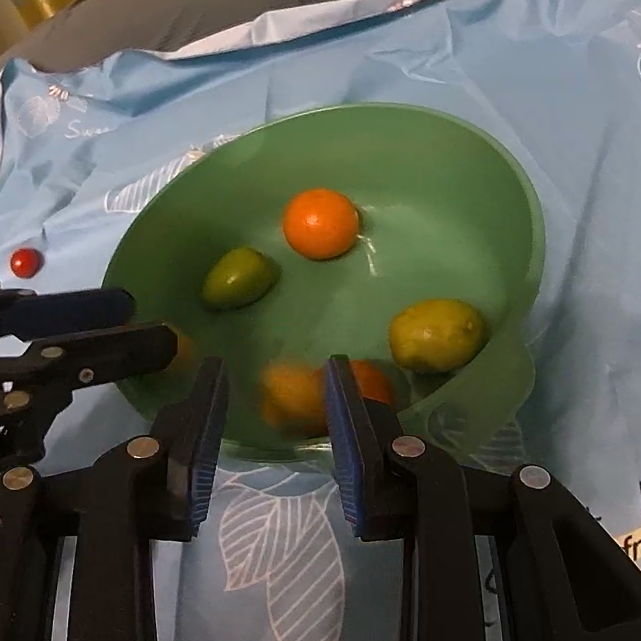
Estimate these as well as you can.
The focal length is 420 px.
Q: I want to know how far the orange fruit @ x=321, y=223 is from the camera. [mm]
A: approx. 251 mm
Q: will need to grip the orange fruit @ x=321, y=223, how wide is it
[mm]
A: approx. 48 mm
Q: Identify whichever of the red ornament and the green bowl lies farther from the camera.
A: the red ornament
